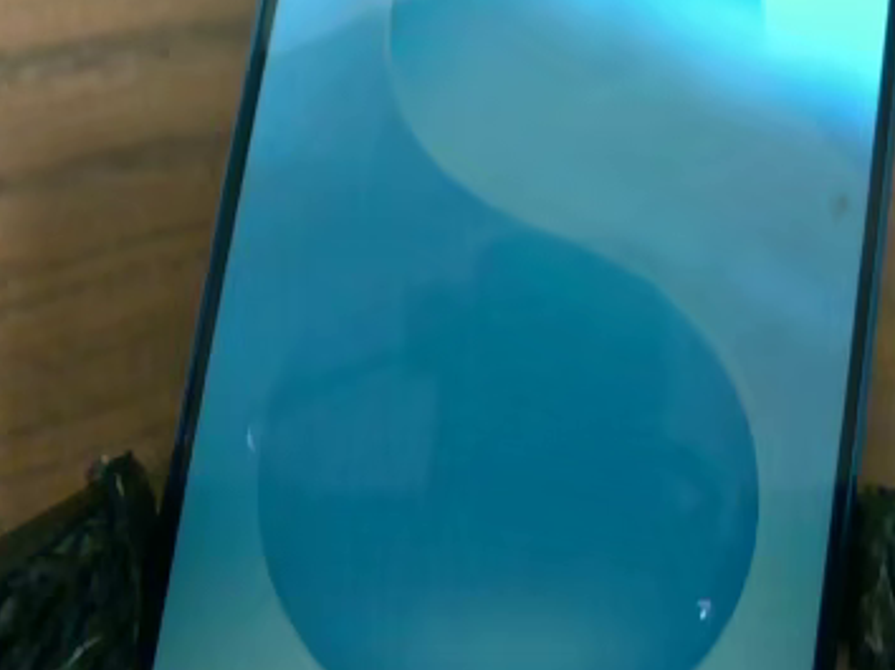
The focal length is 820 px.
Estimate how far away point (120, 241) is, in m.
0.101
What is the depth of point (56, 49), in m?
0.103
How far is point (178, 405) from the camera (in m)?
0.099
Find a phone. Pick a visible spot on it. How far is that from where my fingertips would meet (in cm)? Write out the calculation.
Where the fingertips would meet: pixel (490, 534), depth ~ 9.5 cm
Phone: pixel (524, 420), depth ~ 8.4 cm
Forward = object depth - fingertip depth = 8.4 - 9.5 = -1.1 cm
Right of the fingertips ~ 0.4 cm
Down from the fingertips ~ -1.6 cm
Distance = sqrt(forward**2 + right**2 + down**2) = sqrt((-1.1)**2 + 0.4**2 + (-1.6)**2) = 2.0 cm
